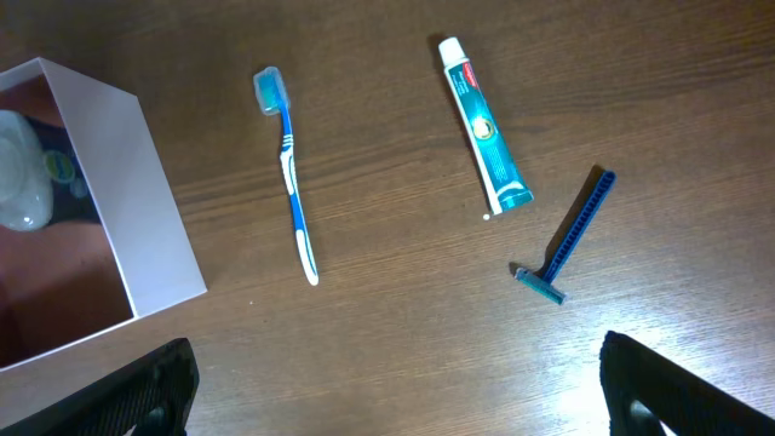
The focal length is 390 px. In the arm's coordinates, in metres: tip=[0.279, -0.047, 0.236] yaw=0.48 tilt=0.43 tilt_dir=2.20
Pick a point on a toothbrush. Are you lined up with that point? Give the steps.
Toothbrush: pixel (268, 80)
Going straight down, the gripper lands at: (404, 256)
Gap right in the image ≈ -0.118 m
Gap up in the image ≈ 0.150 m
Image right, in the arm's axes = (cos(yaw), sin(yaw)) = (cos(0.48), sin(0.48)) = (0.887, 0.462)
Image up, in the arm's axes = (-sin(yaw), cos(yaw)) = (-0.462, 0.887)
Move = gap right × image right + gap up × image up = -0.118 × (0.887, 0.462) + 0.150 × (-0.462, 0.887) = (-0.174, 0.079) m
Goal = tip + move = (0.279, -0.047) + (-0.174, 0.079) = (0.105, 0.032) m
Distance to move = √((-0.174)² + 0.079²) = 0.191 m
Lined up (within 0.02 m)? 0.191 ≥ 0.02, so no
